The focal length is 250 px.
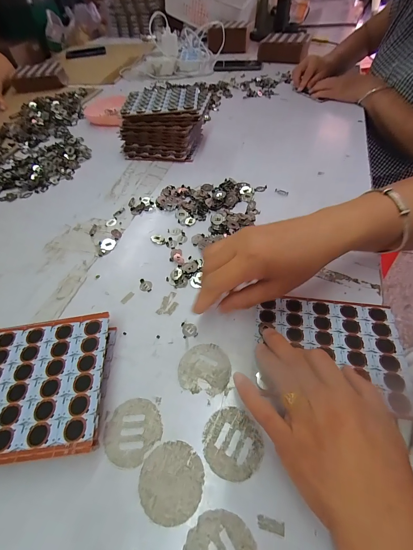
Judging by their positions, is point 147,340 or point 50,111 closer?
point 147,340

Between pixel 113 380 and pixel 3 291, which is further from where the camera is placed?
pixel 3 291

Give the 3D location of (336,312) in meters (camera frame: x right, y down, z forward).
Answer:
(0.150, 0.044, 0.292)

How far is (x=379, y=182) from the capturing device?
2.270 feet

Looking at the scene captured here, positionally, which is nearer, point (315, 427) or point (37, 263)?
point (315, 427)

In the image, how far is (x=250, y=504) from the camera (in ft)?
0.657

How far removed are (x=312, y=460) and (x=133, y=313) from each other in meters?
0.229

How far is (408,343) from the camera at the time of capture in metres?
1.031

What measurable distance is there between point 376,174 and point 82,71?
1.321m

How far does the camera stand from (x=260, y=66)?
88.3cm

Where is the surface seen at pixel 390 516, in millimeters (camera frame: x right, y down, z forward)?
(111, 146, 152)

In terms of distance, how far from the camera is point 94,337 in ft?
0.839

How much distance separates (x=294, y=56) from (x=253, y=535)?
117.9 centimetres

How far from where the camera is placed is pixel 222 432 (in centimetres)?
23.0

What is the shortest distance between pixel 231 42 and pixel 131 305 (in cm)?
117.9

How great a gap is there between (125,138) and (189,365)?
0.487 meters

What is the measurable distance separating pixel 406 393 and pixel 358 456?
4.11 inches

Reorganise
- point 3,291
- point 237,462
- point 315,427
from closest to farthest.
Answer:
point 315,427 → point 237,462 → point 3,291

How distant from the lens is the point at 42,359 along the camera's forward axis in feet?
0.811

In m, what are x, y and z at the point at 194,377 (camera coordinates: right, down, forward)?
(-0.013, 0.106, 0.262)

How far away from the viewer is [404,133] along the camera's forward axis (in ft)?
1.857

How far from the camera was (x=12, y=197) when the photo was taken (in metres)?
0.483

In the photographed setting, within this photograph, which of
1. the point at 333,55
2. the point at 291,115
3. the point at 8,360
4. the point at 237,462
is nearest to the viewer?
the point at 237,462
